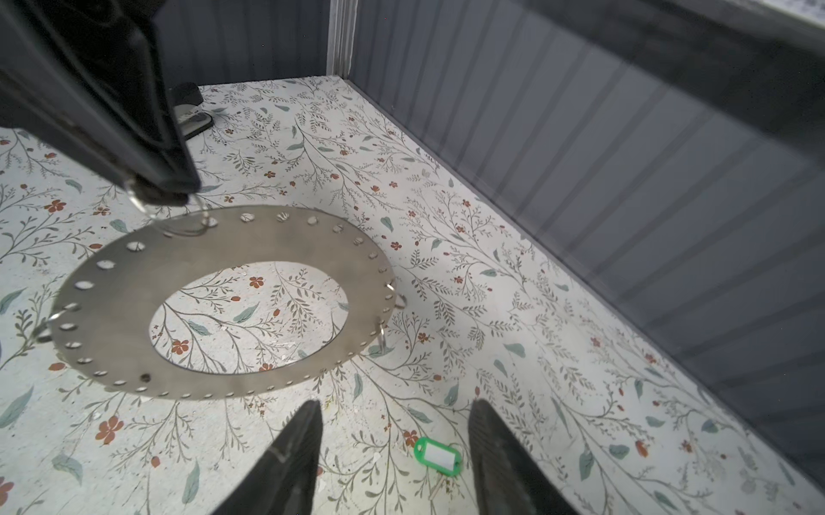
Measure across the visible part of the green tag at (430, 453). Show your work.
Actual size ≈ 4.9 cm
Edges: (413, 446), (460, 466)
Apparent size = √((460 − 413)² + (466 − 446)²) = 51 px
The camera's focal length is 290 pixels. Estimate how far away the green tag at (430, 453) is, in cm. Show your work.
Depth = focal length × actual size ÷ apparent size = 290 × 4.9 ÷ 51 = 27.9 cm
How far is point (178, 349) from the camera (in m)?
0.29
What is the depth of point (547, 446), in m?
0.33
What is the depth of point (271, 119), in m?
0.57
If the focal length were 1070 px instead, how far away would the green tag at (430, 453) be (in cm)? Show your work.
Depth = focal length × actual size ÷ apparent size = 1070 × 4.9 ÷ 51 = 102.8 cm
